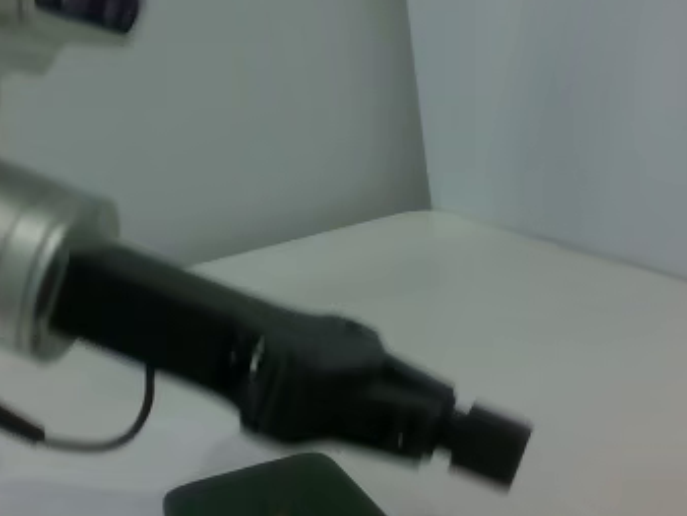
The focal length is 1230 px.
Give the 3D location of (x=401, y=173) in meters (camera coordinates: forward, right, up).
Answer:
(0.933, 0.044, 0.064)

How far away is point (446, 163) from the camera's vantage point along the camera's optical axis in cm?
89.1

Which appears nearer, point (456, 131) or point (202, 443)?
point (202, 443)

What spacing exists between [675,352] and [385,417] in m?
0.309

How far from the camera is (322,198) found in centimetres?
91.1

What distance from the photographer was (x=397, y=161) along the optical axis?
93.0 centimetres

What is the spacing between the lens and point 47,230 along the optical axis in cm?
35.8

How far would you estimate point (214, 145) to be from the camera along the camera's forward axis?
0.855m

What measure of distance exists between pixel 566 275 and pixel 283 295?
17.3 cm

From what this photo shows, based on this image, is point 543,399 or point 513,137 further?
point 513,137

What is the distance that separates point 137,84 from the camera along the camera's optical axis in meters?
0.814

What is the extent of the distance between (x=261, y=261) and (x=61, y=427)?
26.9 centimetres

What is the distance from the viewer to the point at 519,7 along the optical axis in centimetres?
75.7

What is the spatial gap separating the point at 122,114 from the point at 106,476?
0.327 metres

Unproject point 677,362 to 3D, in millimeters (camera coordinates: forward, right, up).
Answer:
(612, 160, -50)

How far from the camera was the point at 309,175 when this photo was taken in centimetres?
90.0

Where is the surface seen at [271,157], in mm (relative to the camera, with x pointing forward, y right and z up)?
(880, -52, 72)

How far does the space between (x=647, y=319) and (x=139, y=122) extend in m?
0.356

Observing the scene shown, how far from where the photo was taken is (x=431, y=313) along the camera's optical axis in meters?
0.717

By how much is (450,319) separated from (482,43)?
0.203 meters

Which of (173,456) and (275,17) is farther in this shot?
(275,17)
